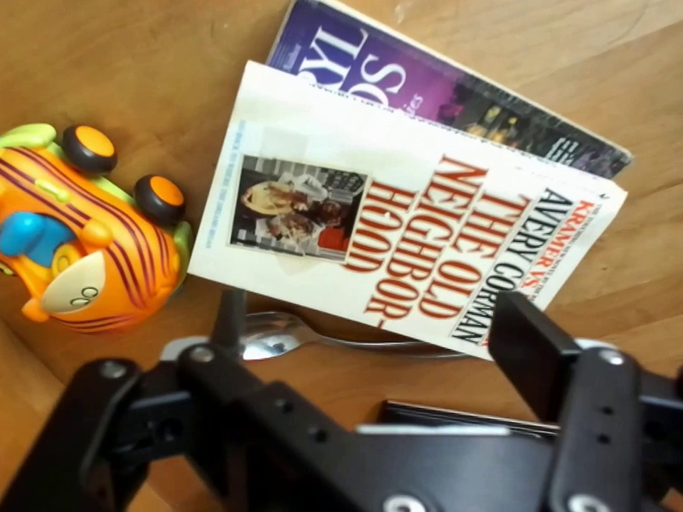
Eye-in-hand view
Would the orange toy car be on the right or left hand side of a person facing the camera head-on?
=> Right.
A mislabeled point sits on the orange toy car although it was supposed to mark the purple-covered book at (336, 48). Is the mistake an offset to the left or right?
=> Left.
